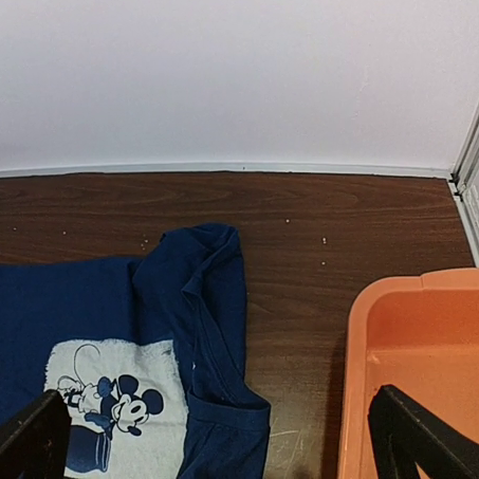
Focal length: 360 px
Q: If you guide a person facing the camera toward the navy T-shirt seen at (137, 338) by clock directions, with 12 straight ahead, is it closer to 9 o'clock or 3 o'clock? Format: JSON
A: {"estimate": "3 o'clock"}
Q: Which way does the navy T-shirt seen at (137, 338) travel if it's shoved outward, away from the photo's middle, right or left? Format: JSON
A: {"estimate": "left"}
